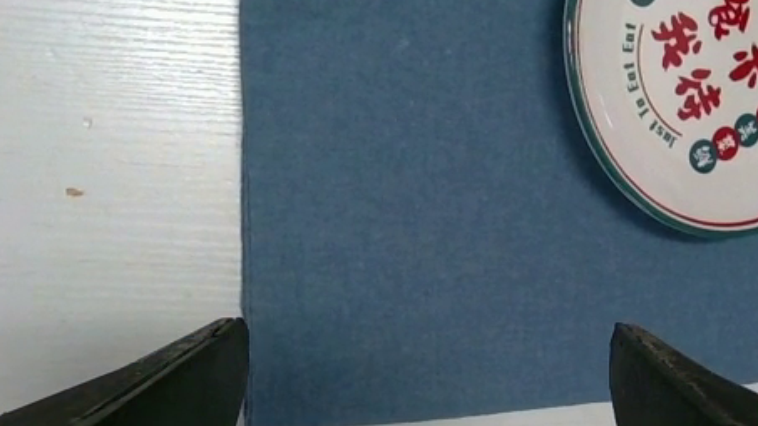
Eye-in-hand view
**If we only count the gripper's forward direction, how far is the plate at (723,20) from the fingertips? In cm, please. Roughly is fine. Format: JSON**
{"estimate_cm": 24}

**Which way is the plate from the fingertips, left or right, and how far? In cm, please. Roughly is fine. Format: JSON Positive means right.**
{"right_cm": 15}

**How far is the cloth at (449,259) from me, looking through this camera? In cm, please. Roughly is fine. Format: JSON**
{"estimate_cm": 32}

